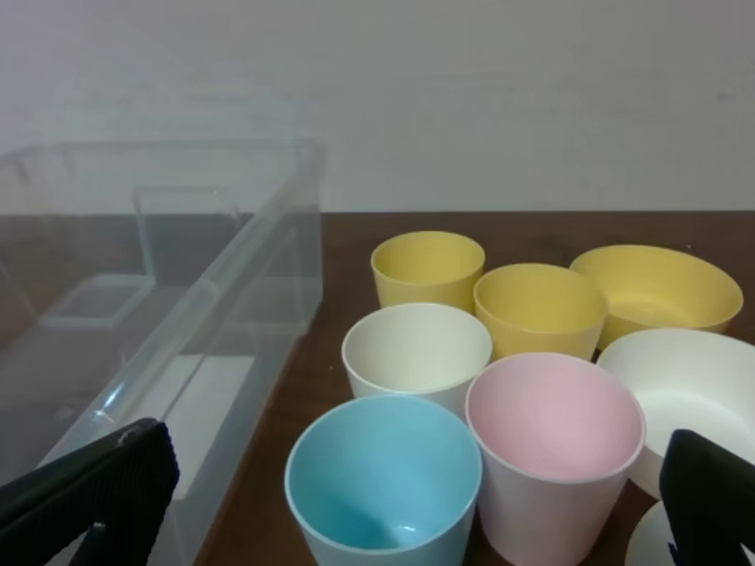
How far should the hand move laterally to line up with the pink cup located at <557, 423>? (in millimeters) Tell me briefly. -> About 74 millimetres right.
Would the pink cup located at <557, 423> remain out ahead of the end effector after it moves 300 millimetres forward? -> no
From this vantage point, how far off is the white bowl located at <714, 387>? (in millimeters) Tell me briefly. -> Roughly 322 millimetres.
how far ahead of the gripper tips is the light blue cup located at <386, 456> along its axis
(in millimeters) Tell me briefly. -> Close to 115 millimetres.
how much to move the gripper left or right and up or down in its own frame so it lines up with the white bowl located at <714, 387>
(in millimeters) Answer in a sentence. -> Aligning the claw with the white bowl located at <714, 387> in the gripper frame takes 192 millimetres right and 125 millimetres down.
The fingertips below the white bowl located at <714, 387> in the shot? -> Yes.
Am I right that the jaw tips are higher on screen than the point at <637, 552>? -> Yes.
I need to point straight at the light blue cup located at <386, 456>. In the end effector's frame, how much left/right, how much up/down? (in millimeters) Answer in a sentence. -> To line the gripper up with the light blue cup located at <386, 456> in its own frame, it should move 12 millimetres left and 107 millimetres down.
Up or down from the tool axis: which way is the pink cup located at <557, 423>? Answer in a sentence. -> To aim directly at the pink cup located at <557, 423>, the end effector must shift, in its own frame, down.
